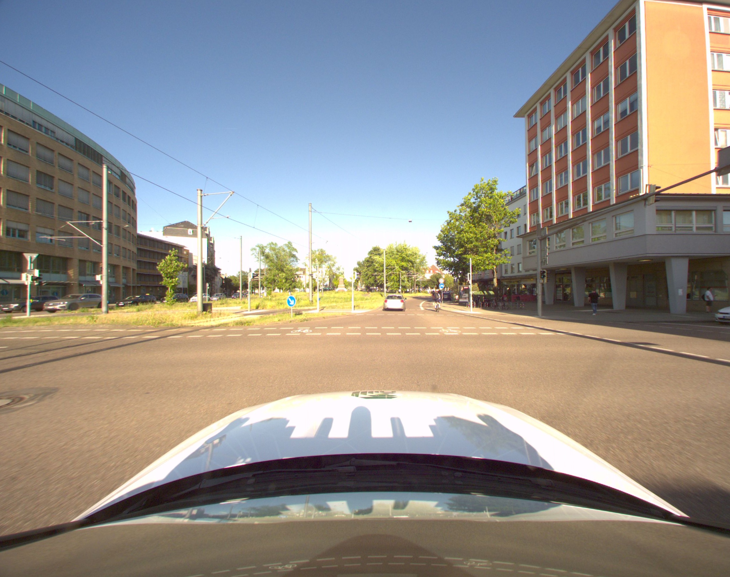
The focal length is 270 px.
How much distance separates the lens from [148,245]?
73.2m

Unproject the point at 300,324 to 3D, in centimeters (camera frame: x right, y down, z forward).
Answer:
(-319, 172, 1258)

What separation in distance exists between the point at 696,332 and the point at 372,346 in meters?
12.8

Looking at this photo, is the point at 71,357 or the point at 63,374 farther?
the point at 71,357

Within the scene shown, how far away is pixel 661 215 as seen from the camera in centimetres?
1923

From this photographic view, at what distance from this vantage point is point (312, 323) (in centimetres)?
1327

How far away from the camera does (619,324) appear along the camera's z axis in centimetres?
1340

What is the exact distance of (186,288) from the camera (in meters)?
70.9

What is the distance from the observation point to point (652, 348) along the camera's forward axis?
7.32m

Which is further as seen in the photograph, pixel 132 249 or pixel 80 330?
pixel 132 249

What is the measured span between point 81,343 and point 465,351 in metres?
11.6

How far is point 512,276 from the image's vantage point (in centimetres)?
4409

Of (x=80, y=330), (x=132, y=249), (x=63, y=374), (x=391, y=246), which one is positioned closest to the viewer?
(x=63, y=374)

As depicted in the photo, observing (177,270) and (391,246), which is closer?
(177,270)

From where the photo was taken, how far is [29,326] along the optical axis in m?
12.2

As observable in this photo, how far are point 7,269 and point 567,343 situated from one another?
2137 inches

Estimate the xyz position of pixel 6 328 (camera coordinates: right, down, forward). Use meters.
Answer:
(-15.86, 1.81, 11.90)

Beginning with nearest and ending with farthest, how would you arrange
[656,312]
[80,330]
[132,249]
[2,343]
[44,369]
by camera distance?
1. [44,369]
2. [2,343]
3. [80,330]
4. [656,312]
5. [132,249]

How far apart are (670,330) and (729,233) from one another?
15457 mm

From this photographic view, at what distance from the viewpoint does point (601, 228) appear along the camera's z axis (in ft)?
74.4

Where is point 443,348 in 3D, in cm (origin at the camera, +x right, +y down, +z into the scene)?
(189, 156, 702)

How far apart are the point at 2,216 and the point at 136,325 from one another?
125 ft

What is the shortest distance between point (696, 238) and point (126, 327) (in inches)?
1351
